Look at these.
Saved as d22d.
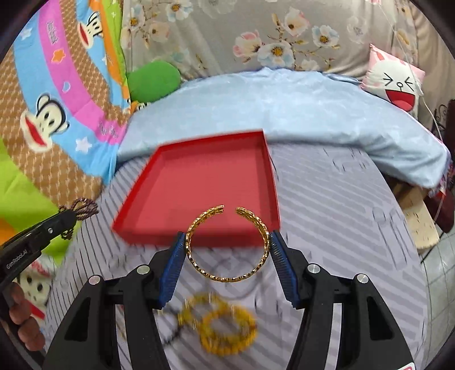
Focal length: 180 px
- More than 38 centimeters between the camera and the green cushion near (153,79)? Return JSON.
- {"value": true}
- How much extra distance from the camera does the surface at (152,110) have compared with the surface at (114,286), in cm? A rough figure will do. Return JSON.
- {"value_cm": 63}
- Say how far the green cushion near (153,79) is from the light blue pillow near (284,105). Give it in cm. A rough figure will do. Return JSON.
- {"value_cm": 79}
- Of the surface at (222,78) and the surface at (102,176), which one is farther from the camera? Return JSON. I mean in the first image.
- {"value": "surface at (222,78)"}
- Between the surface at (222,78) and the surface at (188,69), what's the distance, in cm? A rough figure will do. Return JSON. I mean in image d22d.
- {"value_cm": 25}
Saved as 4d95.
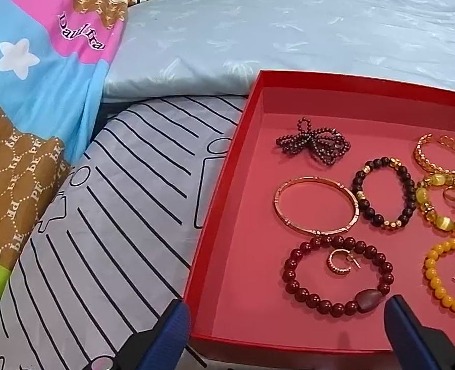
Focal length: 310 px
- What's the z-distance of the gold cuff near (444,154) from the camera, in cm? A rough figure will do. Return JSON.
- {"value_cm": 24}
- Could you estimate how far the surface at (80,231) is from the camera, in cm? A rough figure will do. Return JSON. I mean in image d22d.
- {"value_cm": 29}
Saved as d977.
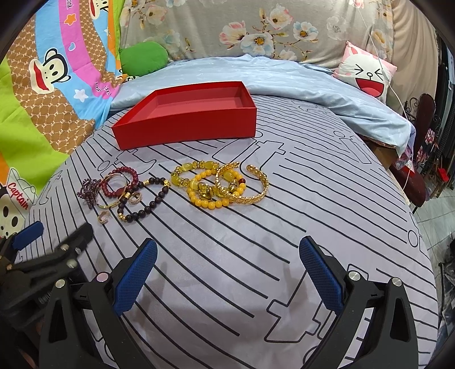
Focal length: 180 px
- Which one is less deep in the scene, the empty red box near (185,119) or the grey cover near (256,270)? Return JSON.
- {"value": "grey cover"}
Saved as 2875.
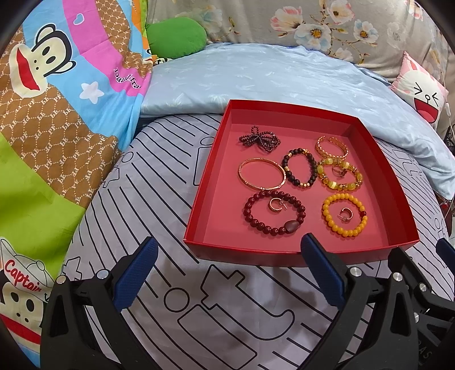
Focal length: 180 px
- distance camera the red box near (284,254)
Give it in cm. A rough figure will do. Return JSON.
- {"value_cm": 11}
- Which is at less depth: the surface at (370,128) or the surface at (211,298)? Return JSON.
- {"value": "surface at (211,298)"}
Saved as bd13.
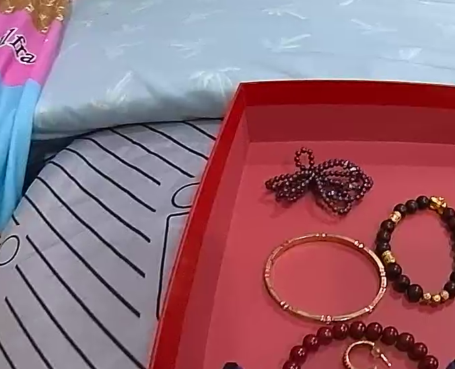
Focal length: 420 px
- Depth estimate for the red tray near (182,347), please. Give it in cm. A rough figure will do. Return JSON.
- {"value_cm": 16}
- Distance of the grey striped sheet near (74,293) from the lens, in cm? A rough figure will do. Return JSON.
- {"value_cm": 23}
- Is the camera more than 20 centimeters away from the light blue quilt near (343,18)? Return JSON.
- {"value": true}
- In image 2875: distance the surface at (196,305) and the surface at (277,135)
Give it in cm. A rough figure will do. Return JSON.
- {"value_cm": 26}
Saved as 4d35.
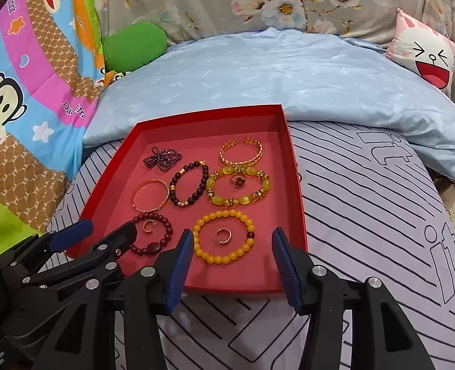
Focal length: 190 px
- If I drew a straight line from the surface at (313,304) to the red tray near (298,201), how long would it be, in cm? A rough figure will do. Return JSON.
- {"value_cm": 11}
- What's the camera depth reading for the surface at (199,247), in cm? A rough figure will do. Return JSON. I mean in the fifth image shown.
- {"value_cm": 19}
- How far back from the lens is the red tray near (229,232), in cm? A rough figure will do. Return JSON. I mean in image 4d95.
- {"value_cm": 20}
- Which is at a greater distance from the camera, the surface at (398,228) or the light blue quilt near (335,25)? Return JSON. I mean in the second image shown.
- {"value": "light blue quilt near (335,25)"}
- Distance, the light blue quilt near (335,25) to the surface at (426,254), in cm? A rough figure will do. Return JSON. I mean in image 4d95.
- {"value_cm": 37}
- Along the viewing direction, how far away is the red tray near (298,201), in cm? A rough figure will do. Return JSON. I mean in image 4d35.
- {"value_cm": 16}
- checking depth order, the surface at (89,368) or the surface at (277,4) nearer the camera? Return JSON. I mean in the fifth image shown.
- {"value": "surface at (89,368)"}
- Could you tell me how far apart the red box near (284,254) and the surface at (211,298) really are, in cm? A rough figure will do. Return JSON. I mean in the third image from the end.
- {"value_cm": 8}
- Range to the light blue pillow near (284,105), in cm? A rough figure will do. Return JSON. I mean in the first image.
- {"value_cm": 47}
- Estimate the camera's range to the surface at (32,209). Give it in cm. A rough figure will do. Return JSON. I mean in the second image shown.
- {"value_cm": 26}
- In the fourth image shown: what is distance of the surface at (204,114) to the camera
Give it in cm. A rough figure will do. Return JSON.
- {"value_cm": 32}
